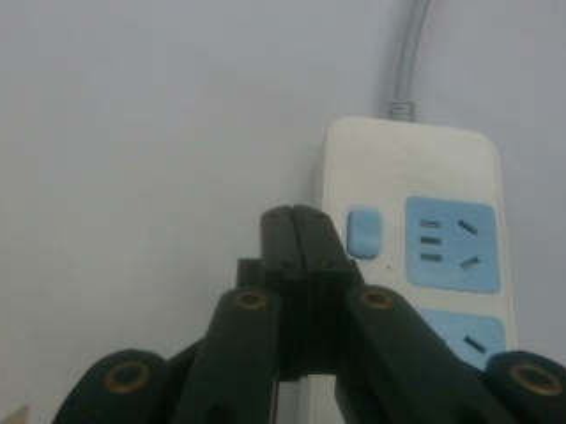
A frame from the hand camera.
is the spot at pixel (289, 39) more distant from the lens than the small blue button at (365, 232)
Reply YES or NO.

YES

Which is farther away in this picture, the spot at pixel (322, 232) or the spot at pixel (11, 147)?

spot at pixel (11, 147)

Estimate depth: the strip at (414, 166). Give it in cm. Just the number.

15.6

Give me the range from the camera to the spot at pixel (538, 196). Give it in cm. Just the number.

19.0

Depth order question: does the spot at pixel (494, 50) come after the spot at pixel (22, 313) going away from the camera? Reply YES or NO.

YES

